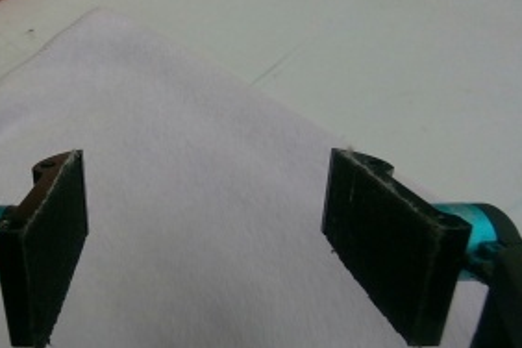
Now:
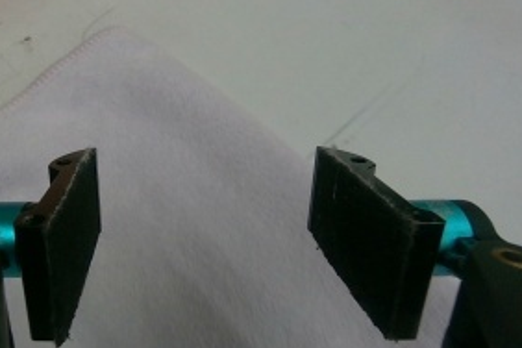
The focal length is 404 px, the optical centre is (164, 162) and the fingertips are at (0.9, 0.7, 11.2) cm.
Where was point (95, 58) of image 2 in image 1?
[88, 29]
